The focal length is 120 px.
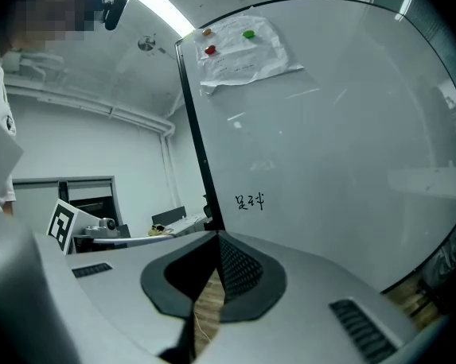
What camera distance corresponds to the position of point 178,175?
2489 millimetres

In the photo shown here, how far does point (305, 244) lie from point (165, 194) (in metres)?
2.473

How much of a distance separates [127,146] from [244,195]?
238.9 cm

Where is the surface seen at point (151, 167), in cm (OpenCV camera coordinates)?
(-147.7, -27.2, 205.8)

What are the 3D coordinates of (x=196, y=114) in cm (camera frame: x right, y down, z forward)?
(-6.5, -14.2, 22.6)

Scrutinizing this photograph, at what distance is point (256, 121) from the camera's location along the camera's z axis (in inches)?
7.52

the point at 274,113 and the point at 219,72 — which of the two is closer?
the point at 274,113

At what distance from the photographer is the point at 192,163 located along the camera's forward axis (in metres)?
2.388

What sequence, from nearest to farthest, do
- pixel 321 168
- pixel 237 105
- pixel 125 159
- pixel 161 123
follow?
pixel 321 168
pixel 237 105
pixel 125 159
pixel 161 123

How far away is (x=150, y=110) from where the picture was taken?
2039 mm

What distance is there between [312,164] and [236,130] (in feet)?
0.461

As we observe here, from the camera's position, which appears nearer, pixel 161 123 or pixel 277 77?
pixel 277 77

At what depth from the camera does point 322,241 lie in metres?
0.170

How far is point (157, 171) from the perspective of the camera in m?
2.166

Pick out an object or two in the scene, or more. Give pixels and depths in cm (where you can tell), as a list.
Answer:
- whiteboard (324, 130): 15.6 cm
- paper sheet (240, 50)

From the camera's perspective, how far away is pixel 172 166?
248.8 centimetres

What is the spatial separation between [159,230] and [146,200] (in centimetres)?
61.7

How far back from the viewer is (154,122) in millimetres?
1985
